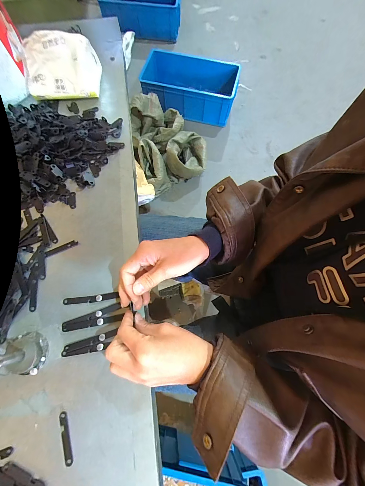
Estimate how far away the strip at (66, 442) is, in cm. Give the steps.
Edge pixels: (62, 411), (69, 467)
Real size ≈ 6.5 cm
Size in pixels = √((69 - 62)² + (467 - 411)²) = 56 px
Focal length ≈ 210 px
Distance = focal length × real size / size in pixels = 210 × 6.5 / 56 = 24.4 cm
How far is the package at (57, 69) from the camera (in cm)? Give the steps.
Edge pixels: (25, 65), (101, 65)
Real size ≈ 13.5 cm
Size in pixels = 101 - 25 = 76 px
Distance = focal length × real size / size in pixels = 210 × 13.5 / 76 = 37.3 cm
